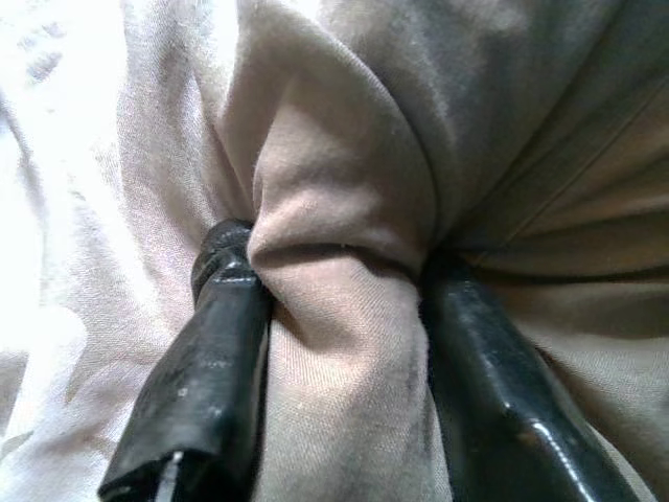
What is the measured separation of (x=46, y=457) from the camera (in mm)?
92

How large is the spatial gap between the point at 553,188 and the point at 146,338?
9.5 centimetres

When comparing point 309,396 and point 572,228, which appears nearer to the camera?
point 309,396

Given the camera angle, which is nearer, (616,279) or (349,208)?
(349,208)

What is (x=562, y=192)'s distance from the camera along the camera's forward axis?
0.251ft

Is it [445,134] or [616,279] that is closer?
[445,134]

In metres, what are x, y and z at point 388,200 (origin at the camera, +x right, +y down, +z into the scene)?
(0.009, -0.008, 0.066)

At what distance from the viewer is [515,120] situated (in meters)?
0.067

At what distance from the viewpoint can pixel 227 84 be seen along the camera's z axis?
70 mm

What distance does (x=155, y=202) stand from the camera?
0.340 feet

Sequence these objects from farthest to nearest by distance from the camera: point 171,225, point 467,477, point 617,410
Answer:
point 171,225 > point 617,410 > point 467,477

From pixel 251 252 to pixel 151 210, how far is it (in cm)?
5.1

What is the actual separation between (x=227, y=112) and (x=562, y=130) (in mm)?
57

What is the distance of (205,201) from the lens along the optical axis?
0.096 meters

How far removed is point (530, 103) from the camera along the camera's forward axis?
6.6 cm

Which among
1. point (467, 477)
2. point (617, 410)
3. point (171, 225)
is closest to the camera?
point (467, 477)

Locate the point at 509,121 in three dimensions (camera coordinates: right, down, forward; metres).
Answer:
(0.029, -0.021, 0.067)

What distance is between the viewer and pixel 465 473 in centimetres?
5.8

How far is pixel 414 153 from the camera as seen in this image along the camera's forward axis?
6.4cm

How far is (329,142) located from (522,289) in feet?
0.181

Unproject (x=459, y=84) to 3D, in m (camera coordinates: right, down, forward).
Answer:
(0.019, -0.025, 0.061)

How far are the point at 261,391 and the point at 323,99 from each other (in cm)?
4.4
